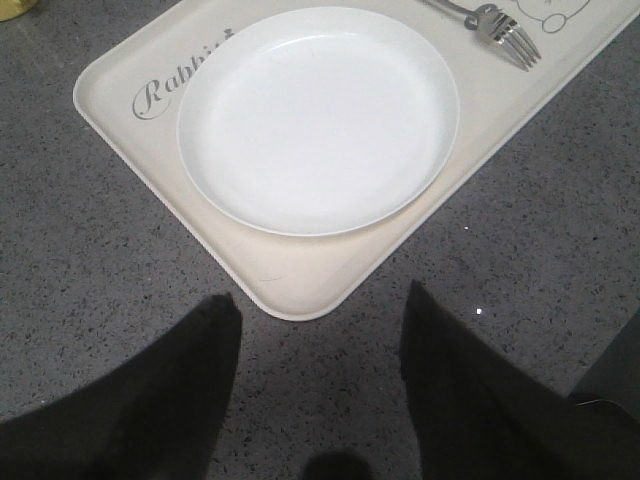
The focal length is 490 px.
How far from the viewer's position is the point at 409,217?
0.300 m

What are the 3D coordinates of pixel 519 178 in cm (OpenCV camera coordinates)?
(12.3, -2.4, 30.6)

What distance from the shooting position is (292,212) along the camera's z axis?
30.8 cm

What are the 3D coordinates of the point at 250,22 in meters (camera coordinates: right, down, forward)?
(-0.056, -0.157, 0.395)

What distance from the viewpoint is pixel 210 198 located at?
0.303m

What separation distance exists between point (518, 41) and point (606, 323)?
0.202 m

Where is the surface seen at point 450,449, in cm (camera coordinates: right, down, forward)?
(2.3, 4.2, 8.9)

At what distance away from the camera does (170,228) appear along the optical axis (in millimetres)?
317

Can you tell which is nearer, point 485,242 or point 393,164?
point 485,242

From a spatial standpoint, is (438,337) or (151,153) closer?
(438,337)

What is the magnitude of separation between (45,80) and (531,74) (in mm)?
366

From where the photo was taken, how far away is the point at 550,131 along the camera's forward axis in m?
0.319

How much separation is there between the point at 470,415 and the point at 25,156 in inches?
14.66

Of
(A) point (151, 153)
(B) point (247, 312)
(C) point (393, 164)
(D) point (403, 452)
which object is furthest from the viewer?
(A) point (151, 153)

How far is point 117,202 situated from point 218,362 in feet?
0.843

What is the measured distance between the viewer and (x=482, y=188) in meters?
0.306

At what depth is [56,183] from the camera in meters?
0.343

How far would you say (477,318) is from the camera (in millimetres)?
271

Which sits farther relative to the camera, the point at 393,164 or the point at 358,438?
the point at 393,164

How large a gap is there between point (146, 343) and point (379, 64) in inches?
9.59

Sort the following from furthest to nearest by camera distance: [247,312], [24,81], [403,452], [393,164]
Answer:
1. [24,81]
2. [393,164]
3. [247,312]
4. [403,452]

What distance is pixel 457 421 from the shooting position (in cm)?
8.7

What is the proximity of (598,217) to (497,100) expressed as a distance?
0.329 ft
